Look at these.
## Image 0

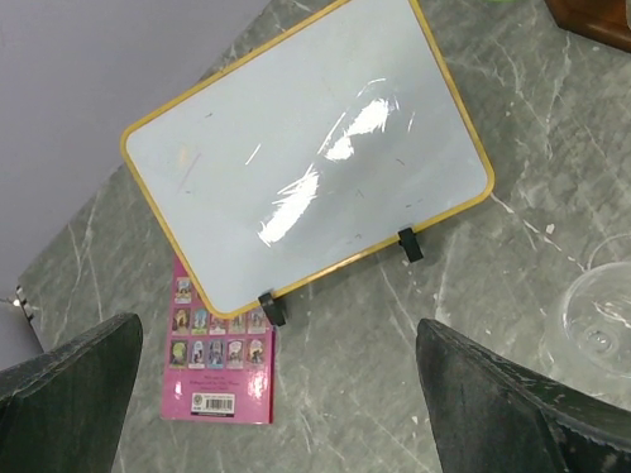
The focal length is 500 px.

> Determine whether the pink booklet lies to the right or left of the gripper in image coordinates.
left
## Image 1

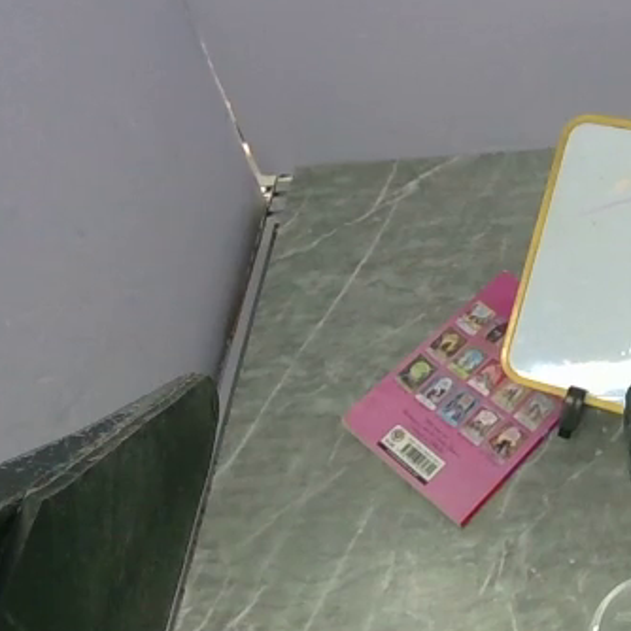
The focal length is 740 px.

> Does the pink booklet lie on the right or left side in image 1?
right
